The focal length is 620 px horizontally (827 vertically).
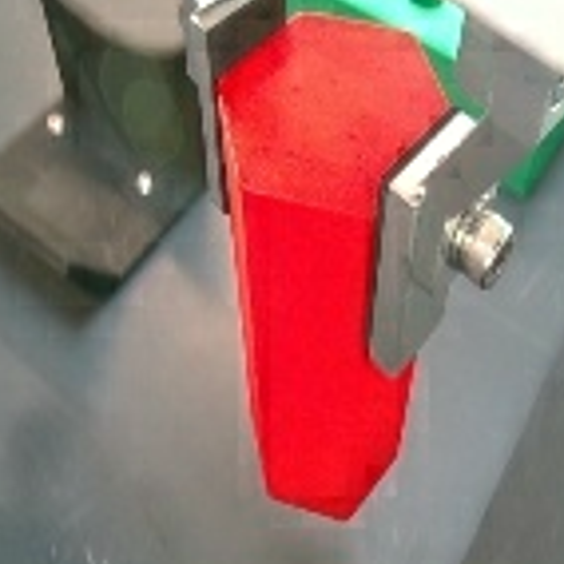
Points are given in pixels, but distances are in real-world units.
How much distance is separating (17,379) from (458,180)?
10.43 inches

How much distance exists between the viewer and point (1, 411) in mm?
301

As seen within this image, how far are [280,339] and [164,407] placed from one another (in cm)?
17.3

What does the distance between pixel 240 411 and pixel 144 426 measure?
0.046 m

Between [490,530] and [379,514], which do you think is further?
[379,514]

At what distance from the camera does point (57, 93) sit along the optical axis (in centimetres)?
43.5

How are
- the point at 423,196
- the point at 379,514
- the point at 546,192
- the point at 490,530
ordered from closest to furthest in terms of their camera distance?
the point at 423,196 → the point at 490,530 → the point at 379,514 → the point at 546,192

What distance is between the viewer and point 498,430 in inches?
11.37

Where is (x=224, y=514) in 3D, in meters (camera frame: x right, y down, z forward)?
(-0.026, 0.077, 0.269)

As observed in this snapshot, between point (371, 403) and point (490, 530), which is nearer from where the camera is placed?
point (371, 403)

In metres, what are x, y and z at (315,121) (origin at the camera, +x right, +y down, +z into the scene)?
(0.007, -0.024, 0.125)

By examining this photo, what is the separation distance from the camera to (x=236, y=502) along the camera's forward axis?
0.272 m

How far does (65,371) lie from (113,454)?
0.048m

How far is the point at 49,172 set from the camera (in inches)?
15.04

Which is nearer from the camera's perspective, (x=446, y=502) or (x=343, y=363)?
(x=343, y=363)

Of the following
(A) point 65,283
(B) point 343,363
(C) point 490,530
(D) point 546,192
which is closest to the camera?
(B) point 343,363

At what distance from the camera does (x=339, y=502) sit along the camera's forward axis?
0.182 metres

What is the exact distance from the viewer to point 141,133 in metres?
0.388

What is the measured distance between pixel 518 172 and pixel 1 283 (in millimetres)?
297

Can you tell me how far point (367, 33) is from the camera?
142mm

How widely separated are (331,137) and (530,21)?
0.173 feet

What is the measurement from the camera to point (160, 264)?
0.350 m

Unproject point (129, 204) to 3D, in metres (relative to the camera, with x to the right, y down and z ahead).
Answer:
(-0.089, -0.033, 0.366)
